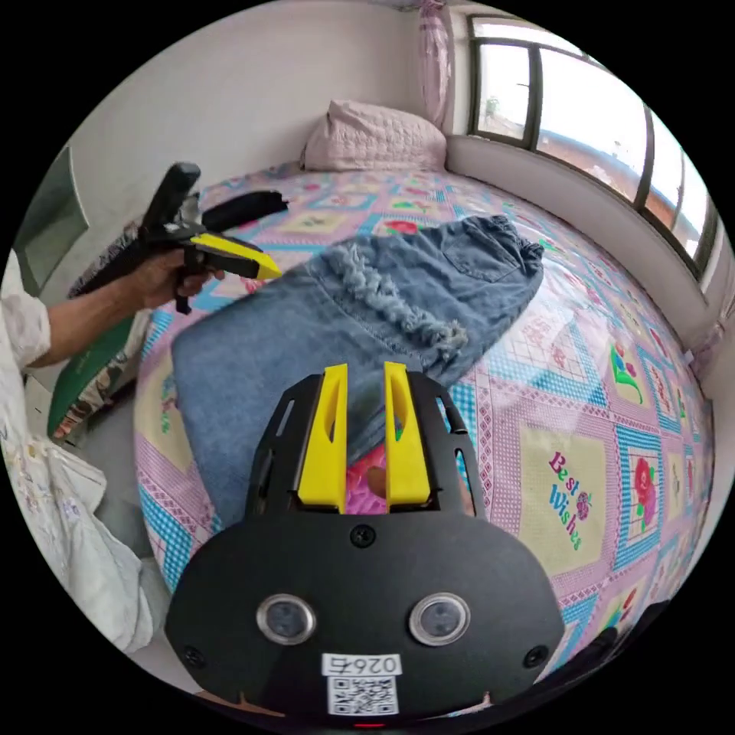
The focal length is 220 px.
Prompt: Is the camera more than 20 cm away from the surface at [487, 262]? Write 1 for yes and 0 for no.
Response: 1

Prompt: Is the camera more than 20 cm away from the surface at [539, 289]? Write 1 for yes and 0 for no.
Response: 1

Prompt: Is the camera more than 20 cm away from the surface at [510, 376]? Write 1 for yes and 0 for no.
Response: 1

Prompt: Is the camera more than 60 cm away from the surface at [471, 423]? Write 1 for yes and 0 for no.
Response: 0

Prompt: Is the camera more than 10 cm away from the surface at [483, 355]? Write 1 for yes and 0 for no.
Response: 1

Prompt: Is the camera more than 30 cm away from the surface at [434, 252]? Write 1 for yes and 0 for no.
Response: 1

